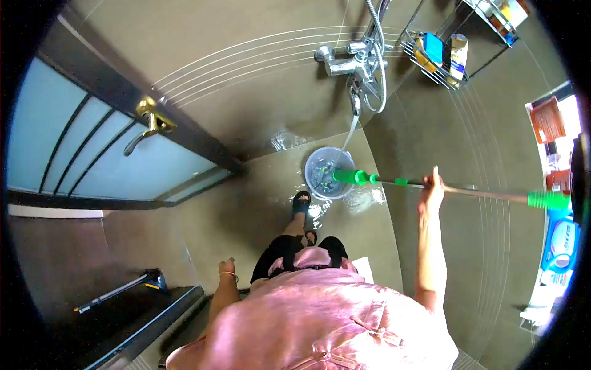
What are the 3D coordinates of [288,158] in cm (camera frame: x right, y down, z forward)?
(-5.1, -16.2, 134.1)

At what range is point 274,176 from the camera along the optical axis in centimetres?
133.9

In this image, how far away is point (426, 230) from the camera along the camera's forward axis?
1.177 ft

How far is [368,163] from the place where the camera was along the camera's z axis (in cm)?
141.3

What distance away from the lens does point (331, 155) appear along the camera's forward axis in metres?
1.225

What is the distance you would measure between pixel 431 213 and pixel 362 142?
1111 mm

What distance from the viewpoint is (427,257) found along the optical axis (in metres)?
0.329

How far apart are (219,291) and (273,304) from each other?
0.292 meters

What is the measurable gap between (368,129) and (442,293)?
1223 mm

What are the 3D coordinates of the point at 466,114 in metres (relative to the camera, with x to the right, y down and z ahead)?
(0.597, -0.231, 0.426)

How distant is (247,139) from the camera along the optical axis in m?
0.983

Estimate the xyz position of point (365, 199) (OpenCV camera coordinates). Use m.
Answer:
(0.513, 0.133, 1.333)

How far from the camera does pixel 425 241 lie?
349 mm

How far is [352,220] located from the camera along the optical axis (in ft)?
4.323

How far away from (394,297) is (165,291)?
167.5cm

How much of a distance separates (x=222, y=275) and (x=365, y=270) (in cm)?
110.9

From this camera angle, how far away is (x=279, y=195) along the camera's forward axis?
4.181ft
